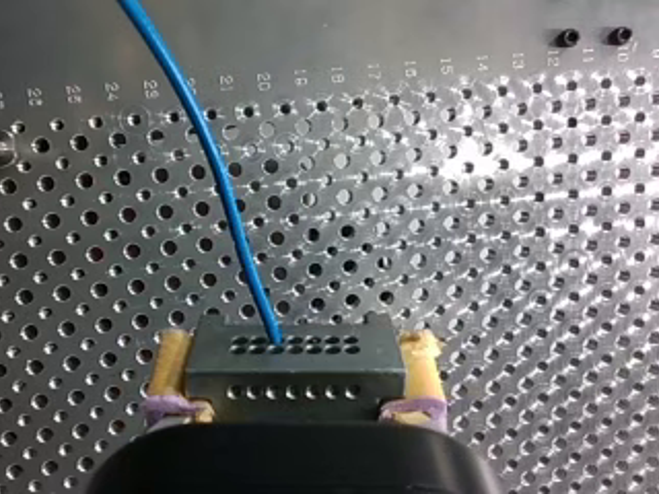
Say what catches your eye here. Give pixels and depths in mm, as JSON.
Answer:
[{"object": "connector", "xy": [293, 387], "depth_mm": 103}]

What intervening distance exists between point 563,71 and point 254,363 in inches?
11.72

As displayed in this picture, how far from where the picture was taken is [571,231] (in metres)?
0.357

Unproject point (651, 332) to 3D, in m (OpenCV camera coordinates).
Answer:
(0.184, 0.049, 0.369)

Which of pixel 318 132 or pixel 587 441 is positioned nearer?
pixel 318 132

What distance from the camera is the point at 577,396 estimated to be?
36.9cm

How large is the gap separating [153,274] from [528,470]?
0.800ft

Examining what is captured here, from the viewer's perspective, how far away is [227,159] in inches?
12.78

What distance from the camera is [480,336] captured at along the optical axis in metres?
0.356

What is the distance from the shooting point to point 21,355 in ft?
1.057

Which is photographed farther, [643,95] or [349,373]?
[643,95]

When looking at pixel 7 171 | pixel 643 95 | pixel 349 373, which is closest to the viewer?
pixel 349 373

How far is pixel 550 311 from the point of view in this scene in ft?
1.178

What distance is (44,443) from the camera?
330mm

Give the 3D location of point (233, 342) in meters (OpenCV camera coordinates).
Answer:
(-0.017, 0.017, 0.108)

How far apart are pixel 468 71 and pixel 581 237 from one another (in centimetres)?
11.2

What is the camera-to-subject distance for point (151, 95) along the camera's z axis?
1.036ft

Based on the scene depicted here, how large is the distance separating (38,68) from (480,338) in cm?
27.6
